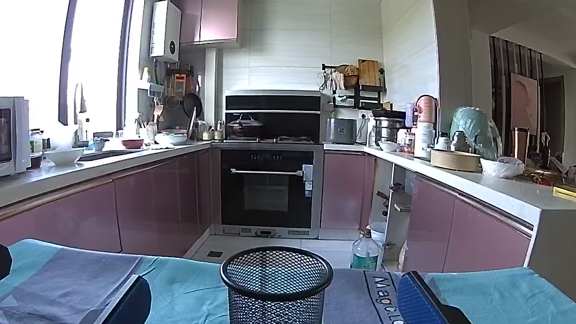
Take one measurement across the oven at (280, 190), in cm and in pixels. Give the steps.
Physical span: about 88.6 cm
Edge pixels: (214, 189), (321, 191)
Apparent span = sqrt((321 - 214)^2 + (191 - 189)^2) = 107 px
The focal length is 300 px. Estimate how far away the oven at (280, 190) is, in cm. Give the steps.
Distance = focal length * physical span / apparent span = 300 * 88.6 / 107 = 248.4 cm
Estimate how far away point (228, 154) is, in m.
2.436
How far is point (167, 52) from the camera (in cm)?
234.5
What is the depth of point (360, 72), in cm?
268.5
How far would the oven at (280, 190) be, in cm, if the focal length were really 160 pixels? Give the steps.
Distance = focal length * physical span / apparent span = 160 * 88.6 / 107 = 132.5 cm
